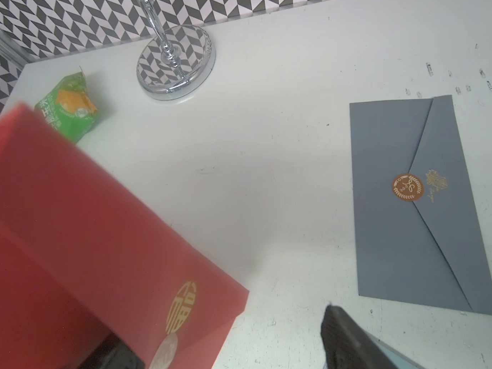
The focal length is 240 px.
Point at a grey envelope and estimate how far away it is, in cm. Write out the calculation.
Pixel: (421, 257)
Edges: (413, 99), (429, 305)
Size in pixels = √((429 - 413)² + (305 - 99)²) = 207 px
True size ≈ 21.6 cm
Depth = focal length × true size / size in pixels = 240 × 21.6 / 207 = 25.0 cm
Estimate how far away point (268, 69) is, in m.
0.378
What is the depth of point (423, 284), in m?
0.224
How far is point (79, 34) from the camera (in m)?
0.517
